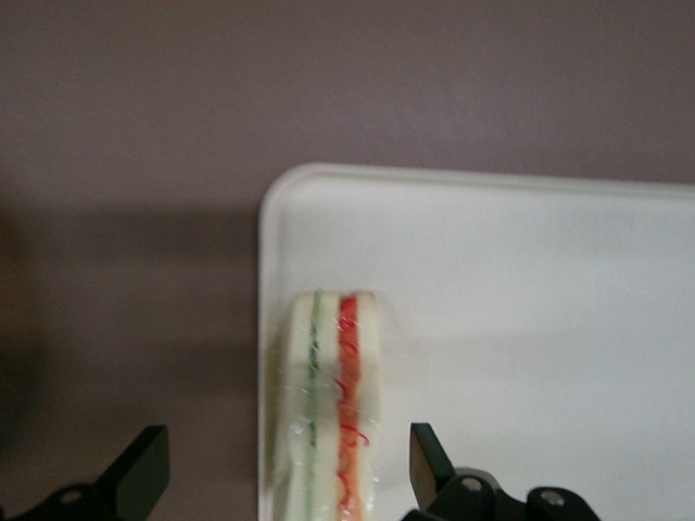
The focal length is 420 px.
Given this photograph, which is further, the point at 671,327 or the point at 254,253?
the point at 671,327

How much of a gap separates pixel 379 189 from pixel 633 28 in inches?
6.99

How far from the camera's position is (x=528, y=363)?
0.286 metres

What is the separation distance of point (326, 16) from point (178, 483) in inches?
12.32

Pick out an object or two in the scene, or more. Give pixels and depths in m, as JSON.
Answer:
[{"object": "sandwich", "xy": [331, 408], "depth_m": 0.223}, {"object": "tray", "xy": [520, 326], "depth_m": 0.280}]

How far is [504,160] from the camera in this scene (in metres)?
0.259

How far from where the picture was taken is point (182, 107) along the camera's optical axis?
0.788 ft

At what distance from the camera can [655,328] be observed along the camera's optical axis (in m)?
0.288

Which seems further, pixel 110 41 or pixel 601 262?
pixel 601 262

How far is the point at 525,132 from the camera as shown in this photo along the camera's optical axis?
0.257 m

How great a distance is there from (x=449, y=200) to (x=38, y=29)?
24.7cm

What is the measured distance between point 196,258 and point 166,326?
4.8 cm

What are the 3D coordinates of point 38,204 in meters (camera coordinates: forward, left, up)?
(0.245, 0.183, 0.036)

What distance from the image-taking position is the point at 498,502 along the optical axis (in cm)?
9.9

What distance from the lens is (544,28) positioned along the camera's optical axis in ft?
0.805

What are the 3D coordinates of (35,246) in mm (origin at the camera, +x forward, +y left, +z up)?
(249, 188, 11)

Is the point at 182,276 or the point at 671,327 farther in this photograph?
the point at 671,327

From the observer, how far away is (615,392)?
0.971 ft
